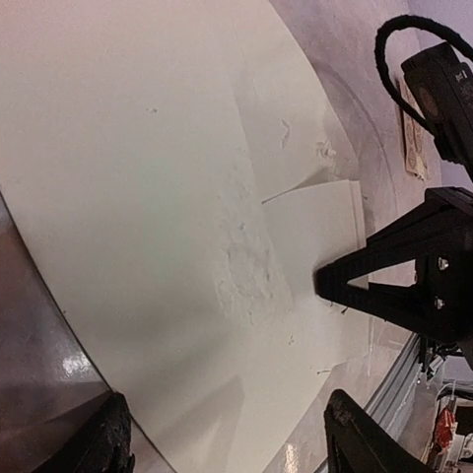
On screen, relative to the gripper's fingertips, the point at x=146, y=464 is lower.
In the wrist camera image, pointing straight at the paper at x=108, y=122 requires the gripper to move up.
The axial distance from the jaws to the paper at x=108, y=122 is 3.6 centimetres.
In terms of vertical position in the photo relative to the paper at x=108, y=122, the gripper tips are further down.
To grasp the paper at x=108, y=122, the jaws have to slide left.
